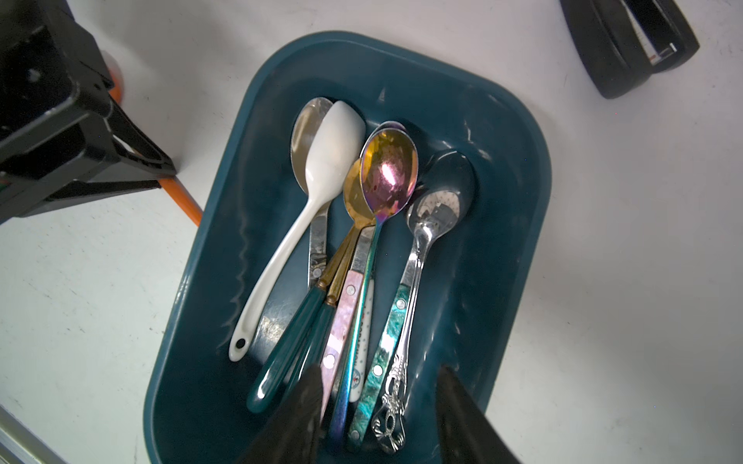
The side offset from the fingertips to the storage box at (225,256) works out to 3.4 inches to the left.
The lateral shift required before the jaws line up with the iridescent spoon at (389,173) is 0.4 inches to the right.
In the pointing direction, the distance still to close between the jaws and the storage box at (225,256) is 2.6 inches.
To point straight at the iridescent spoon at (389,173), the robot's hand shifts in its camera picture up.
